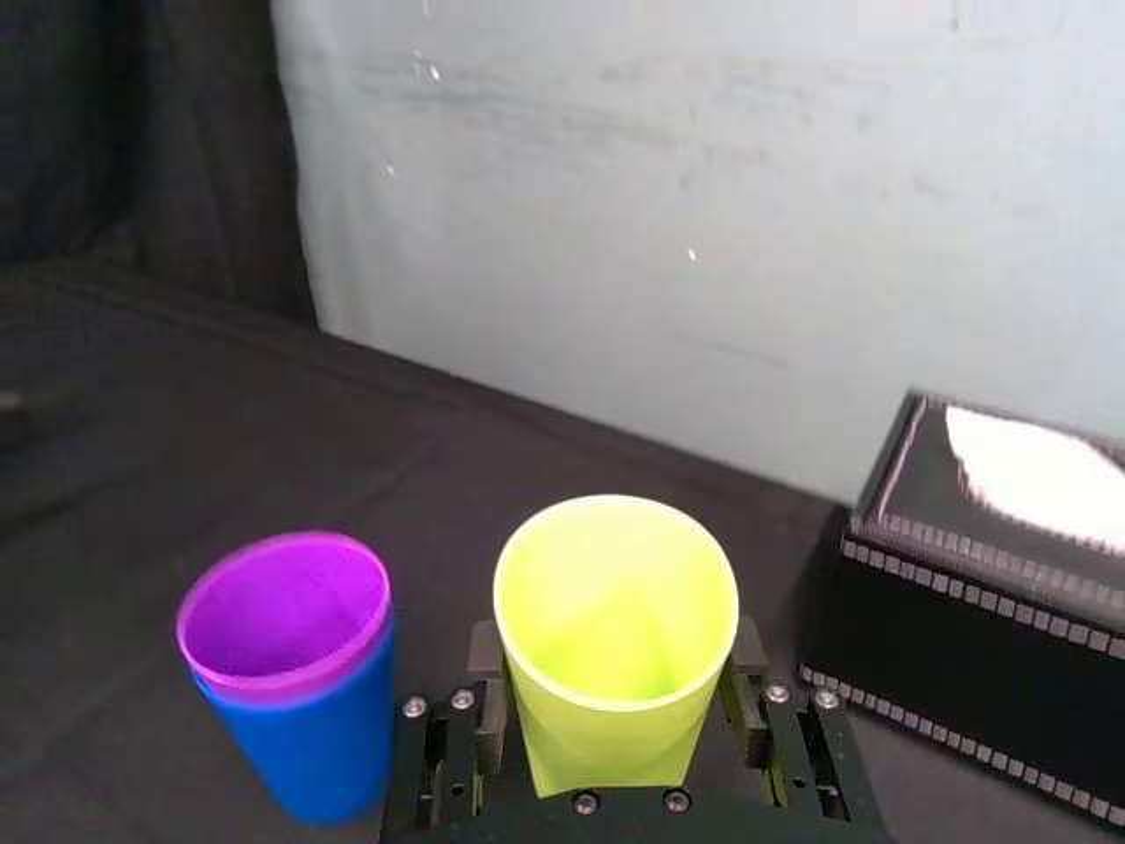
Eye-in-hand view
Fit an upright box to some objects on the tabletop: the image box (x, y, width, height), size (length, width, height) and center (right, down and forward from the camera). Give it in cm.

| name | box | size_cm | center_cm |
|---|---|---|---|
| blue plastic cup | [178, 533, 218, 290] | [6.1, 5.9, 9.5] | [-8.8, 9.8, 24.4] |

